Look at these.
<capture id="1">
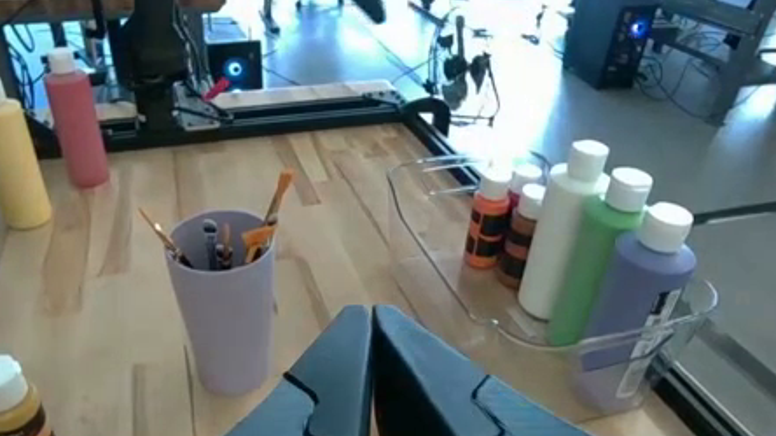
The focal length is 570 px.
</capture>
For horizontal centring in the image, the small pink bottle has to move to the right.
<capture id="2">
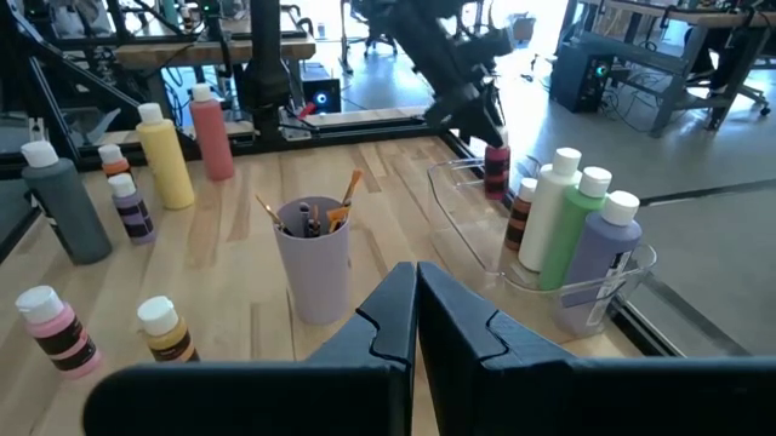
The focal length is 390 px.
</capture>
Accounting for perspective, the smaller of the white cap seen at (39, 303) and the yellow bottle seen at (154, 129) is the white cap.
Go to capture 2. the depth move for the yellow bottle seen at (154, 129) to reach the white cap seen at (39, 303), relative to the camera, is closer
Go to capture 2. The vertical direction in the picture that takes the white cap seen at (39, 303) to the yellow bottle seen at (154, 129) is up.
